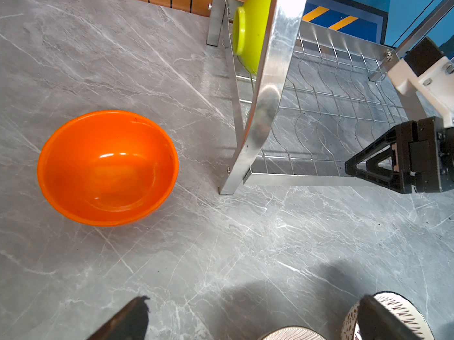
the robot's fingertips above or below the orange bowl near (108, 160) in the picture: Below.
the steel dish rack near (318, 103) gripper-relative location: Right: 0.122m; up: 0.029m; forward: 0.374m.
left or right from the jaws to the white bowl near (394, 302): Right.
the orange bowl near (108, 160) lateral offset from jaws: Left: 0.153m.
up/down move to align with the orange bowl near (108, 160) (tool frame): Up: 0.006m.
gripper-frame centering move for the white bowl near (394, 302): Right: 0.160m; down: 0.138m.
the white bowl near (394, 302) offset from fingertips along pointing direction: 0.103m.
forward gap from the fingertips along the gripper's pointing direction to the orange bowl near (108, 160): 0.152m.
